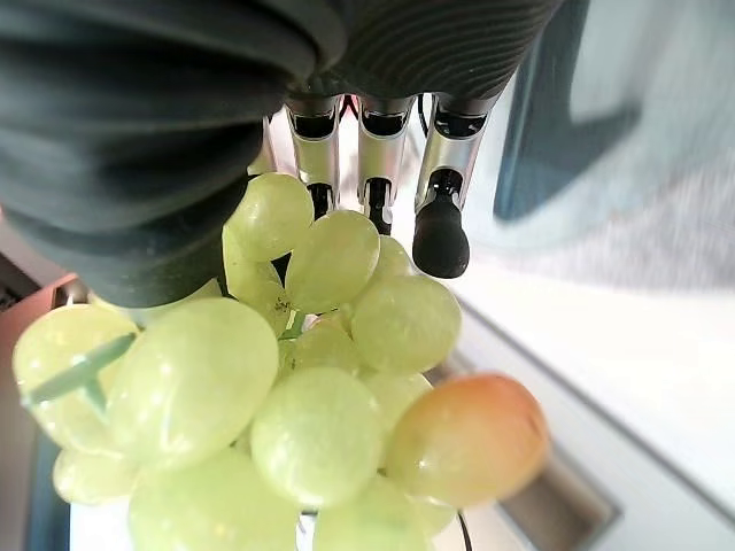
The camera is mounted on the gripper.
distance from camera to the point at (195, 464) - 62 mm
the point at (80, 191) distance from viewpoint - 43 mm
distance between the point at (487, 57) and the point at (423, 308) - 55 mm
